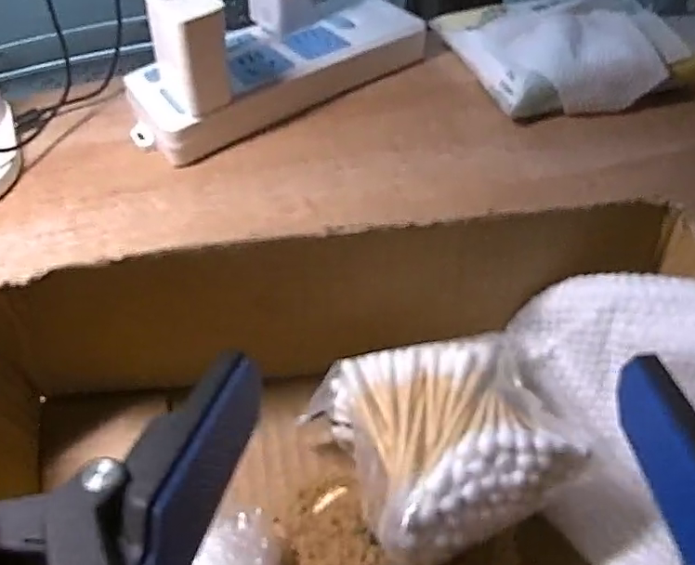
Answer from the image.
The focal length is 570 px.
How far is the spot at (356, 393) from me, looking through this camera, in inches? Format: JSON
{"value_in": 7.0}

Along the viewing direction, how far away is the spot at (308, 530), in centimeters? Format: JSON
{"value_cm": 16.0}

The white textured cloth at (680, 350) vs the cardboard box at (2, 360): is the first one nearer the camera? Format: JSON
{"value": true}

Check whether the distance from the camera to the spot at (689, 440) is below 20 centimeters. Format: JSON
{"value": true}

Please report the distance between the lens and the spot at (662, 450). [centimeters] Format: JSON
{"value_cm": 8.6}

